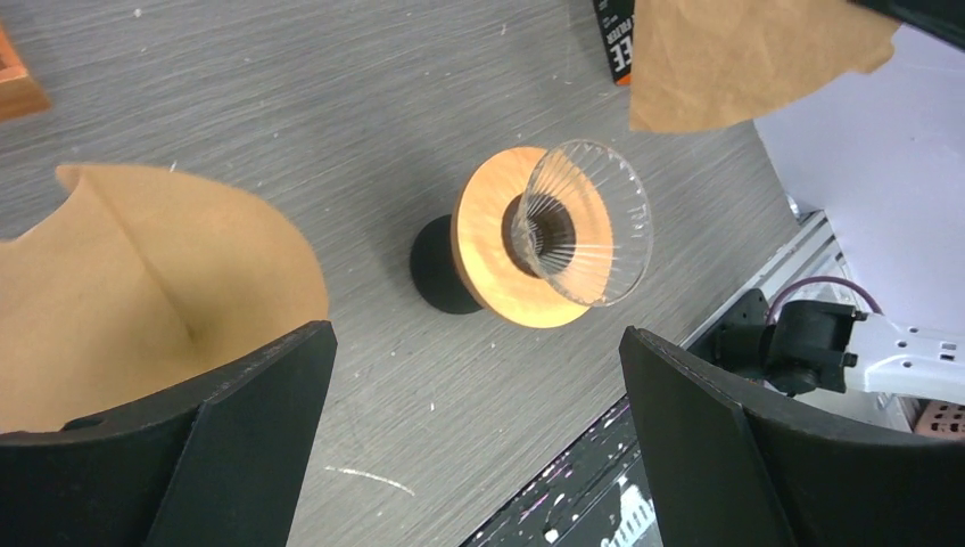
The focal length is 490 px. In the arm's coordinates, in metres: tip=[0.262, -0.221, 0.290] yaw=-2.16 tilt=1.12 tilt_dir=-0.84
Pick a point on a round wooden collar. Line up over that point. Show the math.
Round wooden collar: pixel (511, 291)
Where the gripper would land: (323, 357)
Error right in the image ≈ 0.088 m
Error up in the image ≈ 0.039 m
Image right, in the arm's axes = (cos(yaw), sin(yaw)) = (cos(-2.16), sin(-2.16)) = (-0.556, -0.831)
Image up, in the arm's axes = (-sin(yaw), cos(yaw)) = (0.831, -0.556)
Move = error right * image right + error up * image up = 0.088 * (-0.556, -0.831) + 0.039 * (0.831, -0.556) = (-0.017, -0.095) m
Target = tip + move = (0.262, -0.221) + (-0.017, -0.095) = (0.245, -0.316) m
Length of the move = sqrt((-0.017)^2 + (-0.095)^2) = 0.097 m
Lined up already (within 0.02 m)? 0.097 >= 0.02, so no
